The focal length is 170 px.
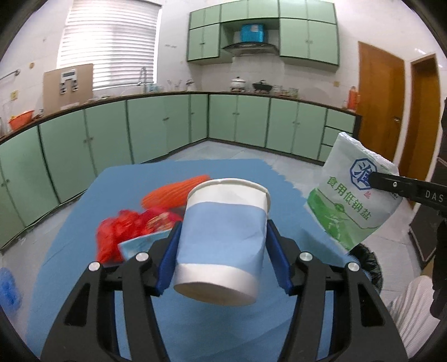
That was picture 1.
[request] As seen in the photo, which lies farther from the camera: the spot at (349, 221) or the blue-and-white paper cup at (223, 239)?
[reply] The spot at (349, 221)
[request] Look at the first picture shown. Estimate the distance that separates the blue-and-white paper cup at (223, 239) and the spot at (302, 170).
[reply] 1.93 metres
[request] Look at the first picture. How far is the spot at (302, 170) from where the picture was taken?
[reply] 1.80 metres
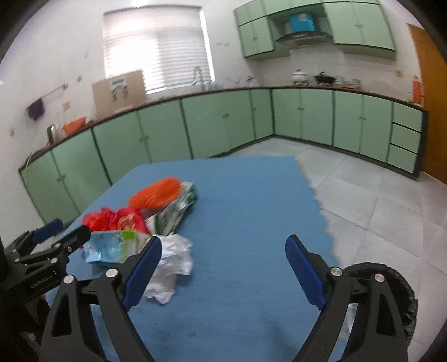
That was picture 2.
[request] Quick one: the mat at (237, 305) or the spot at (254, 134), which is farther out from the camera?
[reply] The spot at (254, 134)
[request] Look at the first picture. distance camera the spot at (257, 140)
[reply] 2.27 metres
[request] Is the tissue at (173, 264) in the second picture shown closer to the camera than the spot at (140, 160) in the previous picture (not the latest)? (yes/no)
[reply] Yes
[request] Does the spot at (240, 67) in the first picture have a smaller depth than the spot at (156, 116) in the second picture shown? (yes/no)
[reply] No
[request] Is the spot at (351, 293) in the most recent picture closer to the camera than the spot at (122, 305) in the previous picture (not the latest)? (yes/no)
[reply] Yes
